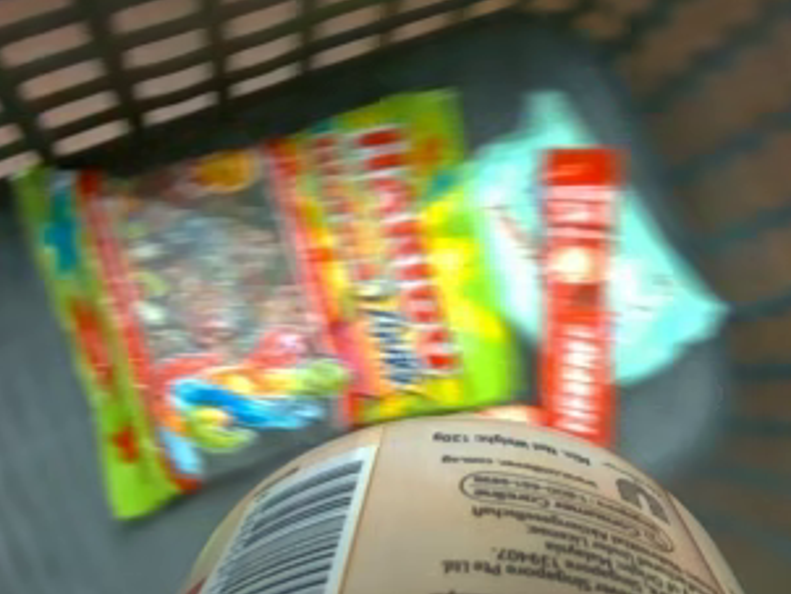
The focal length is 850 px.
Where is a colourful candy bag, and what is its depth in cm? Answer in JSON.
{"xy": [373, 179], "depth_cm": 35.8}
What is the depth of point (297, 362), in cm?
34.0
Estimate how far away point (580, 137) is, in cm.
39.3
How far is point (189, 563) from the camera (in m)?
0.361
